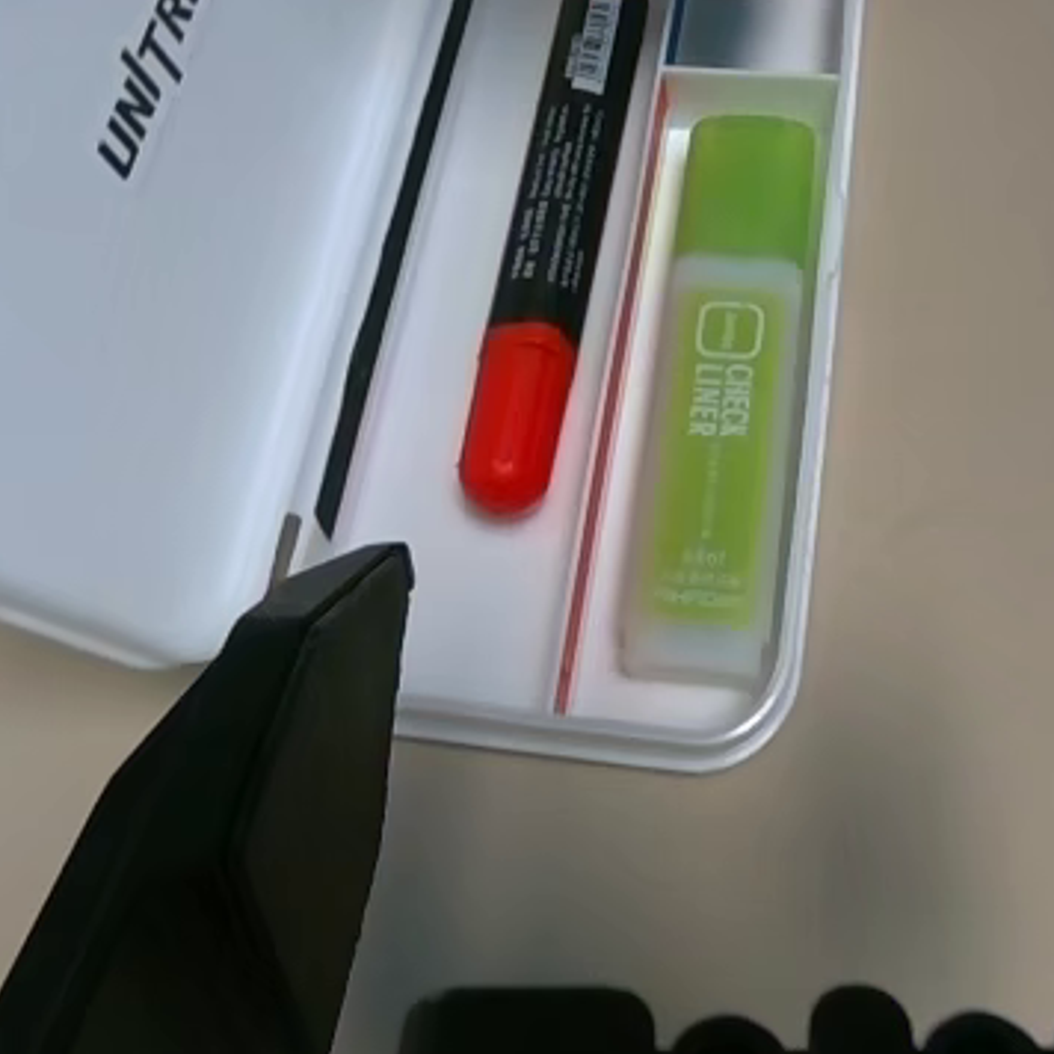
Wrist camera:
[INFO] width across the lime-green highlighter (cm): 2.5
[INFO] the red marker observed depth (cm): 20.5
[INFO] the lime-green highlighter camera distance (cm): 20.1
